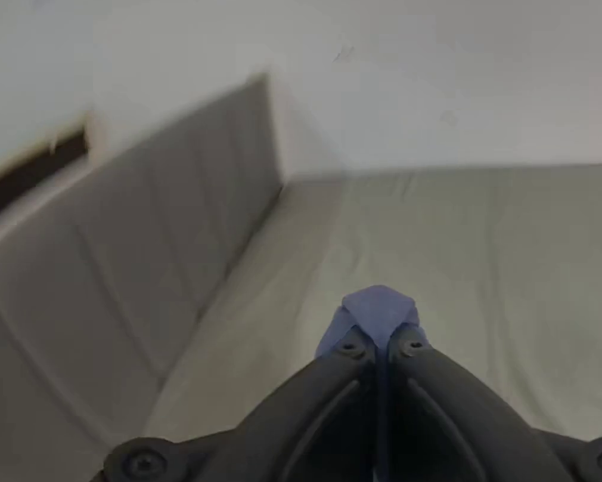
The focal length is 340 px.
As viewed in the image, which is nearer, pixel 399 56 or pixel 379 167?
pixel 399 56

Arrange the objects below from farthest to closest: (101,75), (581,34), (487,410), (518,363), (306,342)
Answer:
(101,75), (581,34), (306,342), (518,363), (487,410)

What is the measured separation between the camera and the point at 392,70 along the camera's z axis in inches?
36.58

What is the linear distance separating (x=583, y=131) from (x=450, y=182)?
0.546 meters

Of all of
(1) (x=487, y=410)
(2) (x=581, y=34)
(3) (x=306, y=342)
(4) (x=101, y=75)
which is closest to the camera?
(1) (x=487, y=410)

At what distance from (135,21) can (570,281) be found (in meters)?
1.585

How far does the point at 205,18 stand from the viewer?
97.1 centimetres

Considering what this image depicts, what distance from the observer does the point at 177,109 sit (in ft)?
3.902

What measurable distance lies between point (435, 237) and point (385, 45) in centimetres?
60.8

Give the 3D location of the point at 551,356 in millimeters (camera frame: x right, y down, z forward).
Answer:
(387, 207, 430)

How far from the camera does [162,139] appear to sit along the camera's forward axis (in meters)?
0.590

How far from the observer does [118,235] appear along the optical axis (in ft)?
1.611

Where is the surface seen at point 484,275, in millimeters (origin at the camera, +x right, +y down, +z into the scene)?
(372, 82, 627)

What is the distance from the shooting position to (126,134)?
131.2cm

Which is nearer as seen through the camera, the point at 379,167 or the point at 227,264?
the point at 227,264

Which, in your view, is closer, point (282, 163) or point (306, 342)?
point (306, 342)

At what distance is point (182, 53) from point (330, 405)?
1.283 m

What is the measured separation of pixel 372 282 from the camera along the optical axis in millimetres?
698

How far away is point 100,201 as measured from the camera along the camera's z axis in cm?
45.4

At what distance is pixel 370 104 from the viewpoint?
1.008m

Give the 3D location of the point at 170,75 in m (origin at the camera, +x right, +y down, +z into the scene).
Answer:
(-0.516, -0.583, 1.120)

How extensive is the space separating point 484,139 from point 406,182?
12.15 inches

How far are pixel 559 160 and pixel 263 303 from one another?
108.2 cm
